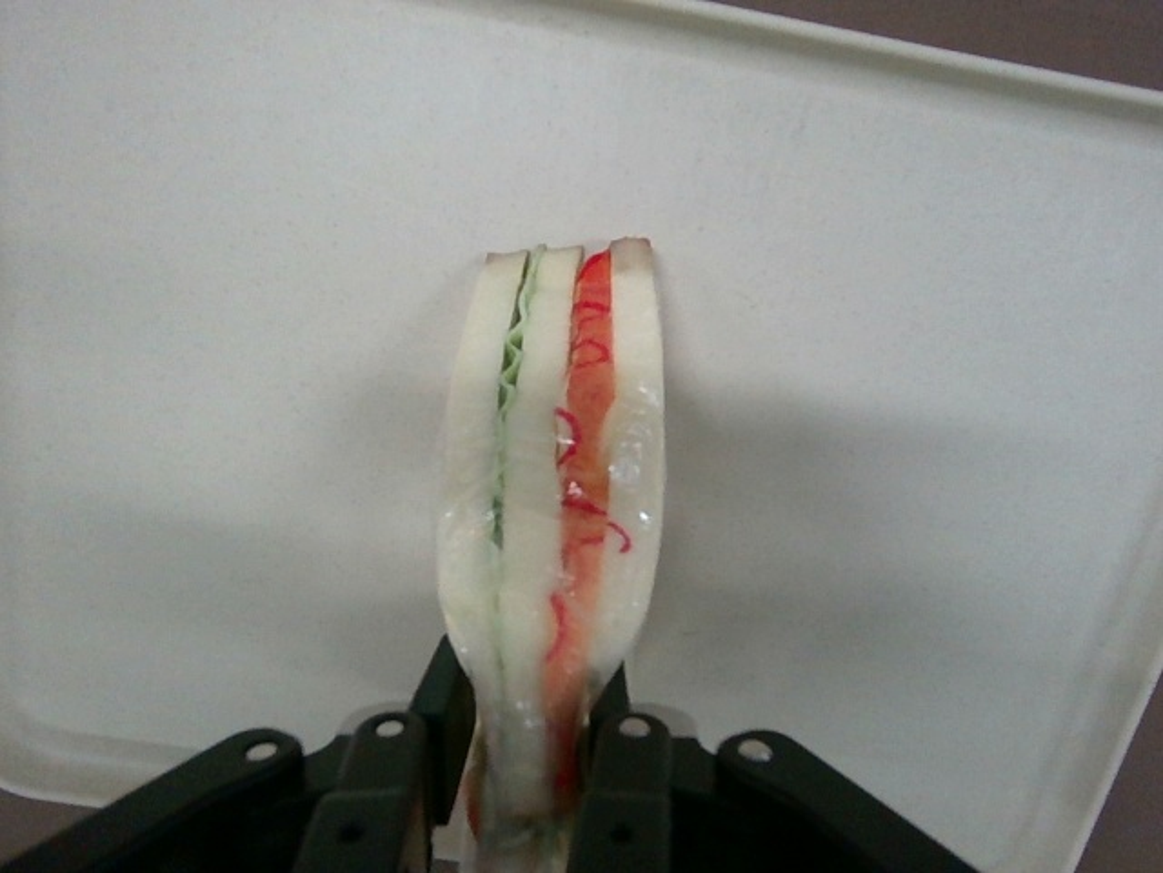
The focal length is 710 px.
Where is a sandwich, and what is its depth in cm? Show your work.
Location: (555, 528)
Edges: (437, 555), (658, 555)
Size in the image = 658 - 437 = 221 px
Real size ≈ 4.3 cm
Distance = focal length × real size / size in the image = 710 × 4.3 / 221 = 13.8 cm
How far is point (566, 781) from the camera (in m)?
0.131
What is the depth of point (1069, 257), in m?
0.194
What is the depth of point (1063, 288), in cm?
19.7
